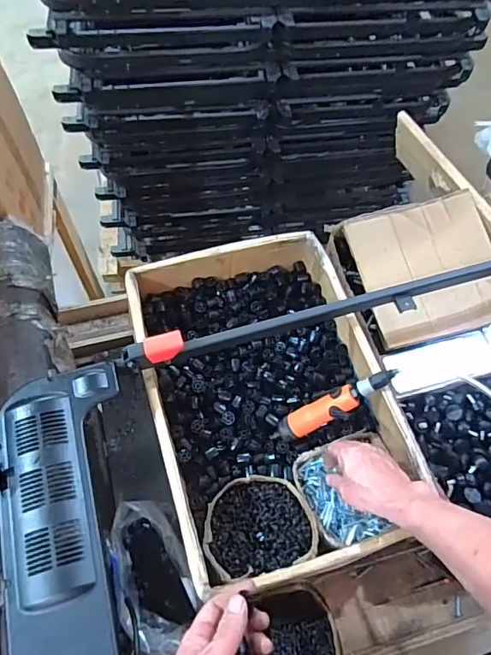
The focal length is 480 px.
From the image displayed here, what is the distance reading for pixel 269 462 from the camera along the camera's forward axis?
774 mm

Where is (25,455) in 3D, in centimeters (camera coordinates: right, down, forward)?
(-28.1, 16.3, 61.1)

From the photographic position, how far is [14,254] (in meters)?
0.82

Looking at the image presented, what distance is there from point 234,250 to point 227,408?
0.28 metres

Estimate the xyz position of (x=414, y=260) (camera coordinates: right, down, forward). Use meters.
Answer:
(0.319, -0.127, 0.904)

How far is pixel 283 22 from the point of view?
42.26 inches

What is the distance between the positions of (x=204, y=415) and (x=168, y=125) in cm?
99.3

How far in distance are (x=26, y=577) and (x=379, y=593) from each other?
54.9 centimetres

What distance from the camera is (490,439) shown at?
0.80 metres

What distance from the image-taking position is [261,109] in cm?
132.1

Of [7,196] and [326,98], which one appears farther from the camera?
[326,98]

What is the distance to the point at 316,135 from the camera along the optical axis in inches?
58.08

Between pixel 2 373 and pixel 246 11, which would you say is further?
pixel 246 11

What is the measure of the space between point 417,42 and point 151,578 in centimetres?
141.7

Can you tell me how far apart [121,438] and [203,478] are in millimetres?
244

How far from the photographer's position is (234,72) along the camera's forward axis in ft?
4.08

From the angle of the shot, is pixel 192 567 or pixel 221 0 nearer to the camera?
pixel 192 567

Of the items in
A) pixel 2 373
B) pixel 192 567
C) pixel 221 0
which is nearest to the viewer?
pixel 192 567

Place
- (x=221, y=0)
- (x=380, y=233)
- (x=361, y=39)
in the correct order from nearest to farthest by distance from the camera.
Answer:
1. (x=380, y=233)
2. (x=221, y=0)
3. (x=361, y=39)

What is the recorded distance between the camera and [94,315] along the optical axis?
1033 mm

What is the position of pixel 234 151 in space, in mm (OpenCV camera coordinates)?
(-36, -587, 1601)

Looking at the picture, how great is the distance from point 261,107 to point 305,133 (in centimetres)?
18.7

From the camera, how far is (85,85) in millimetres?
1153
